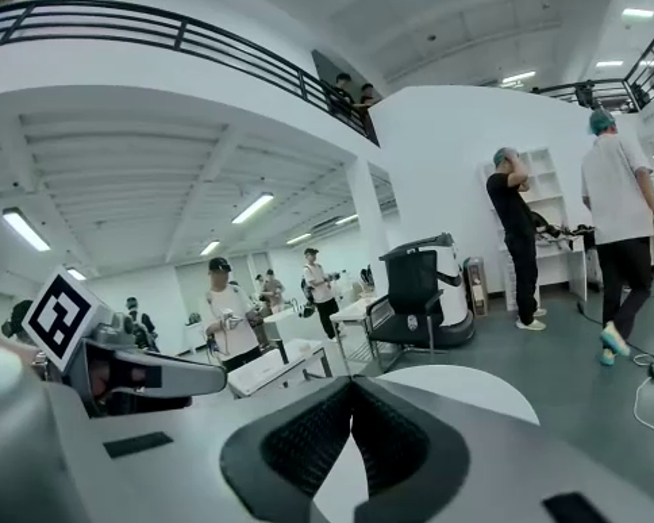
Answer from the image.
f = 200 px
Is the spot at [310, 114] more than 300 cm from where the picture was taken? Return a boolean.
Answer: false
